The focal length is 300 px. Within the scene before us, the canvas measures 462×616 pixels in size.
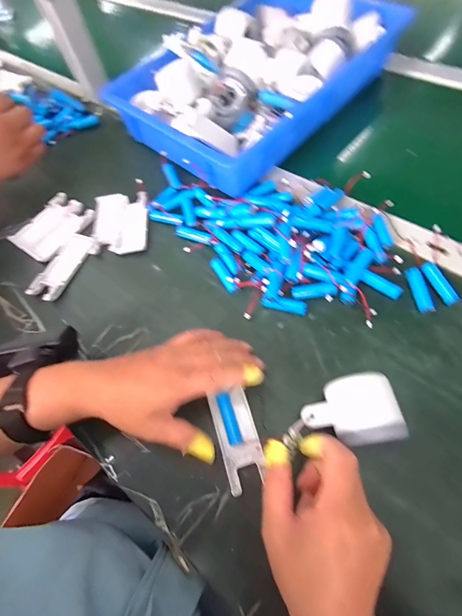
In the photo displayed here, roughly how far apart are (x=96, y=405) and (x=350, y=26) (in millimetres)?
648

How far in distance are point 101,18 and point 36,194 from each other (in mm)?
1430

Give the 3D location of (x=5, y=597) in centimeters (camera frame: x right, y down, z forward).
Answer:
(-14.3, 18.4, 18.9)

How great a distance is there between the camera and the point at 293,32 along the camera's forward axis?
47.3 cm

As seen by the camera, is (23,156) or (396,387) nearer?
(396,387)

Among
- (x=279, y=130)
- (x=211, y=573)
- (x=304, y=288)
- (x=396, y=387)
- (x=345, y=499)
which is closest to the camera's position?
(x=345, y=499)

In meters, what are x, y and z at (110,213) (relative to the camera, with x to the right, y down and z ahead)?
(-0.179, -0.140, 0.441)

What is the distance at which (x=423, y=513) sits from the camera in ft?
0.85

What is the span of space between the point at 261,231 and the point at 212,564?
34.8 centimetres

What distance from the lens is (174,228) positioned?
1.383 ft

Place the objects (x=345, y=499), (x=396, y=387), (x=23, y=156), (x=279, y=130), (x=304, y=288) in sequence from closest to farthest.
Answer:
(x=345, y=499) → (x=396, y=387) → (x=304, y=288) → (x=279, y=130) → (x=23, y=156)

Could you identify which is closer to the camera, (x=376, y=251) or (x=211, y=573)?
(x=211, y=573)

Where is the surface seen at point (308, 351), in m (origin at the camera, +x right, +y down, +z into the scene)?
(0.087, 0.049, 0.333)

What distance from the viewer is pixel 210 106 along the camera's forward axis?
432 mm

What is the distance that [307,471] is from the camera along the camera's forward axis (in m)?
0.25

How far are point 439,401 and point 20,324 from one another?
49.6 cm

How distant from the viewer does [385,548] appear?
0.21 metres

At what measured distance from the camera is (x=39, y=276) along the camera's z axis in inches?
15.83

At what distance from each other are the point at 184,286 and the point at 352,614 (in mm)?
329

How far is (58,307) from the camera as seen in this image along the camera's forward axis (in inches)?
15.72

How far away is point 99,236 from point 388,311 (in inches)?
15.45

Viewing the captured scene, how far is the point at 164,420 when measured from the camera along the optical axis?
0.27m

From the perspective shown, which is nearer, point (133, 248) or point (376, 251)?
point (376, 251)
